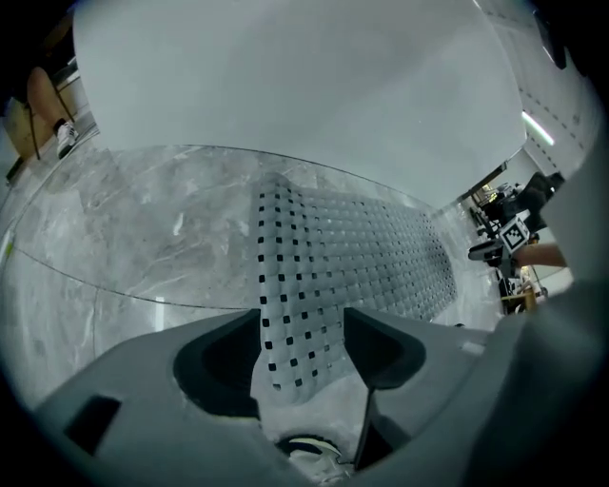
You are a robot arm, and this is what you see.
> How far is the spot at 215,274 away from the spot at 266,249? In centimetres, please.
8.6 centimetres
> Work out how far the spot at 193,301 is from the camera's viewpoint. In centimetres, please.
16.4 centimetres
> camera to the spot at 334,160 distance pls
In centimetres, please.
36.1 centimetres
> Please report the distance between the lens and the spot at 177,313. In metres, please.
0.150 metres
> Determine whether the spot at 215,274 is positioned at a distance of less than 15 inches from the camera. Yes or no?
yes
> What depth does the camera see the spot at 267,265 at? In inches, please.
8.3 inches
